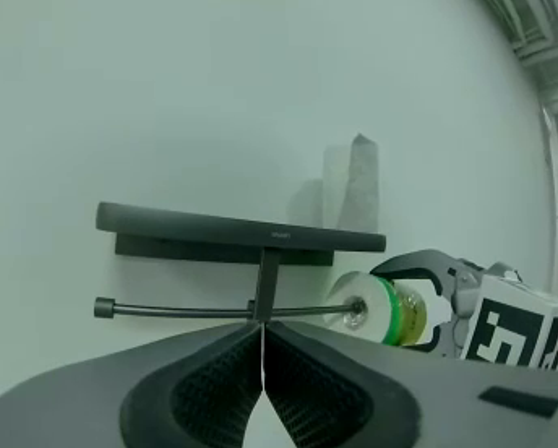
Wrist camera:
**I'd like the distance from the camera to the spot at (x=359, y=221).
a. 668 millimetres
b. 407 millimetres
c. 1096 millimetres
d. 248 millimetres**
d. 248 millimetres

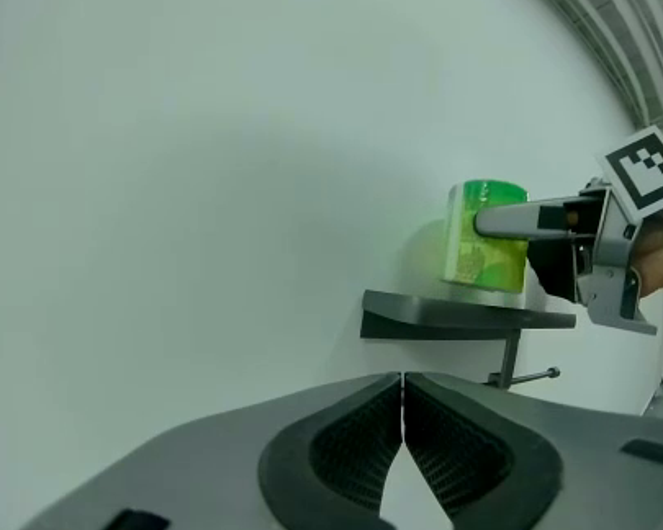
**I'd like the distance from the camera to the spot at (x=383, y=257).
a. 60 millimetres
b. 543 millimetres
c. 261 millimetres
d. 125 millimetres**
c. 261 millimetres

